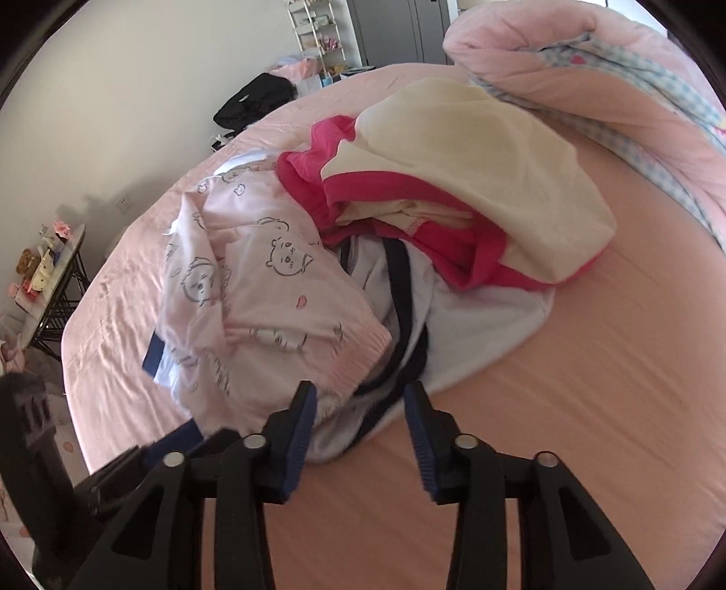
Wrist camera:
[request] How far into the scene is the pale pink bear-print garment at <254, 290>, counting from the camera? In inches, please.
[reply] 7.7 in or so.
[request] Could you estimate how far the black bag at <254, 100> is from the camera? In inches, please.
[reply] About 52.3 in.
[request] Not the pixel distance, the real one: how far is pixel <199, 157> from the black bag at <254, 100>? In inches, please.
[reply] ~20.8 in
